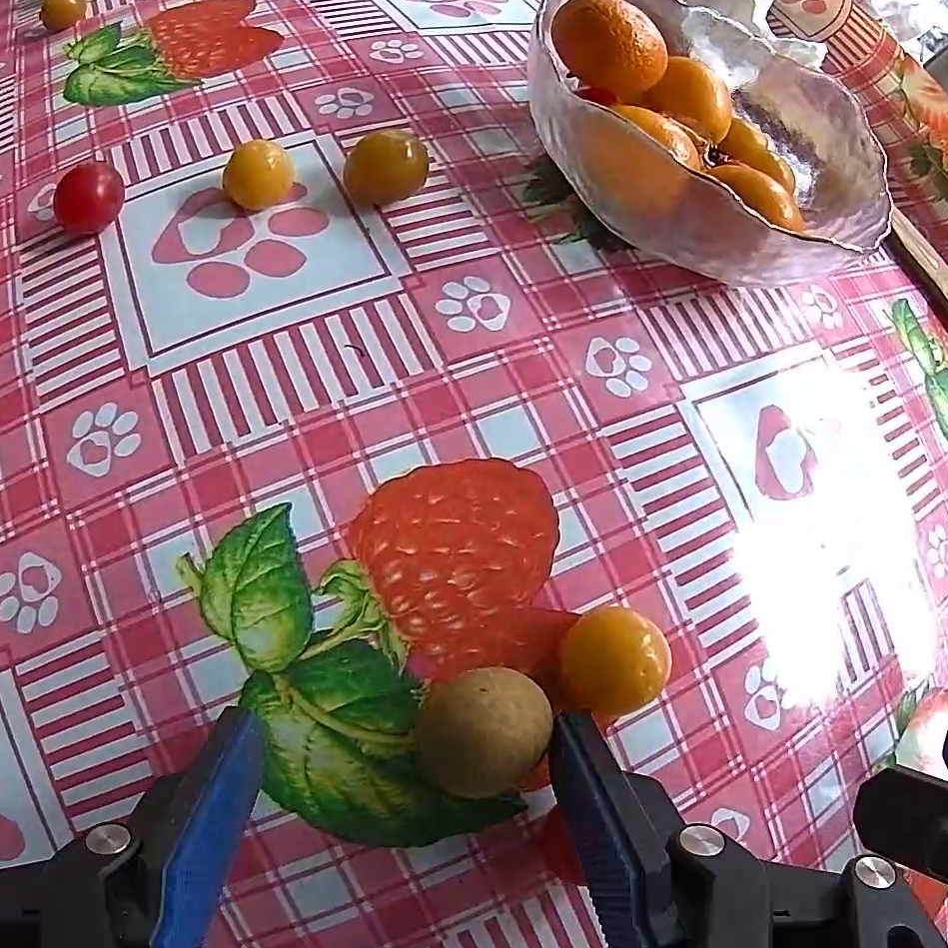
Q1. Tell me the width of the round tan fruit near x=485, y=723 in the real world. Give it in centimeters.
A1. 2.6 cm.

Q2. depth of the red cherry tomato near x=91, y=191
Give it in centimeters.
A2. 13.0 cm.

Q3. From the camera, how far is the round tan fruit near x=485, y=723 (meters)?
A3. 0.108 m.

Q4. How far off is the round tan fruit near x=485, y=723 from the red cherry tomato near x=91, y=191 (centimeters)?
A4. 16.5 cm.

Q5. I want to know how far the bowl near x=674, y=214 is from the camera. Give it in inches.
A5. 4.9 in.

